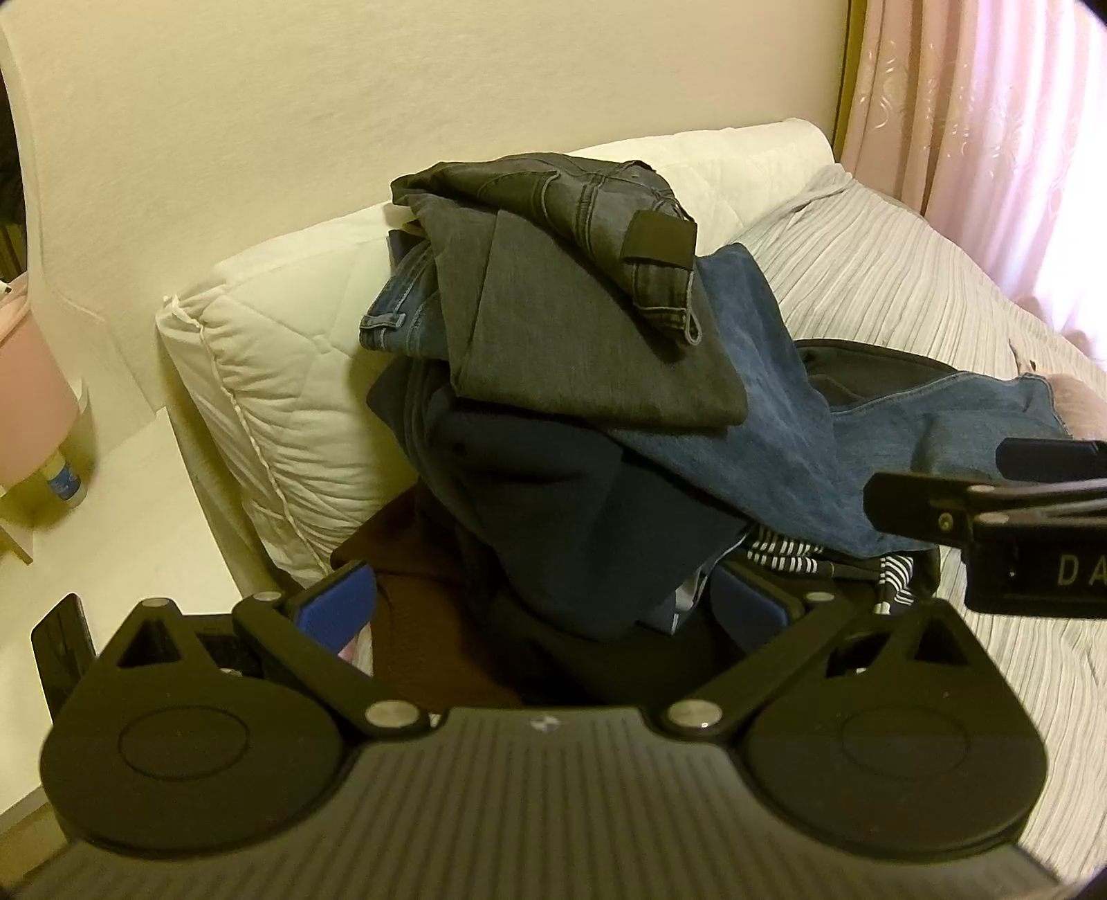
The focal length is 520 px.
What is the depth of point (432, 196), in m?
0.409
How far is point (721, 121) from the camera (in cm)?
87.7
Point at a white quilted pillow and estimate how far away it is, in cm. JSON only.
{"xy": [267, 354], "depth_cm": 40.8}
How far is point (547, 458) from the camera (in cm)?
31.3
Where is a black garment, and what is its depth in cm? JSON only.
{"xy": [593, 532], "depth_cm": 32.8}
